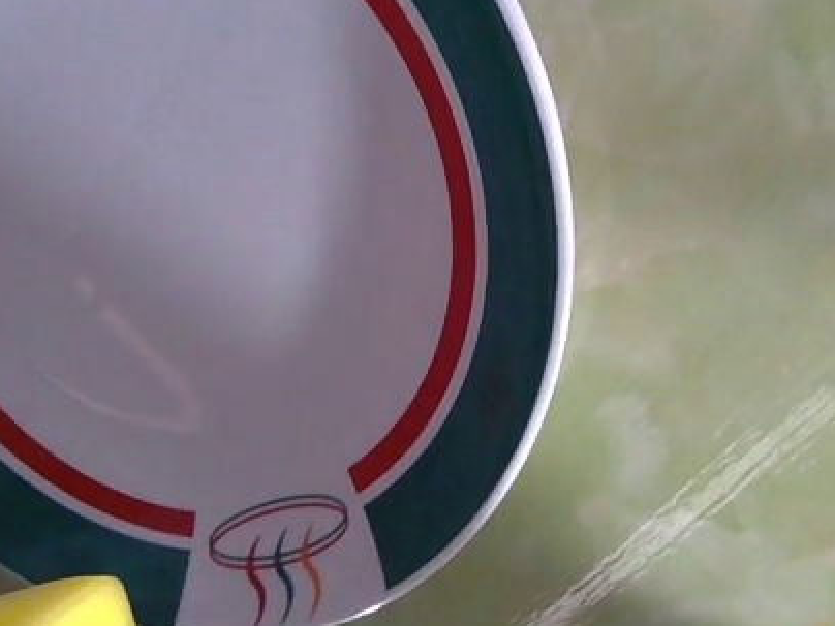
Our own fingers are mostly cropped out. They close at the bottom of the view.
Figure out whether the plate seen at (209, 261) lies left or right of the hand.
Left.
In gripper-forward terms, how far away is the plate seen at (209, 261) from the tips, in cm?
About 10.7 centimetres.
